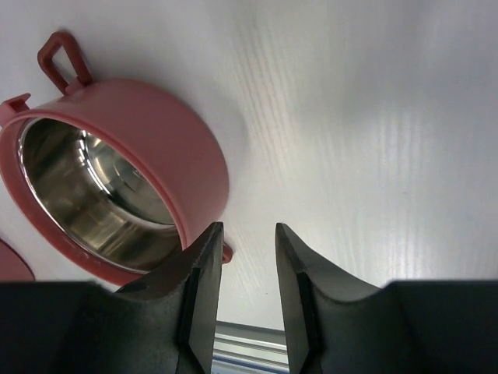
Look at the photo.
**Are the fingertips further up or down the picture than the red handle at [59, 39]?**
Down.

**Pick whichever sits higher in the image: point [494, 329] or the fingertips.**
The fingertips.

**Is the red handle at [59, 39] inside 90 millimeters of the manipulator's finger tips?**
No.

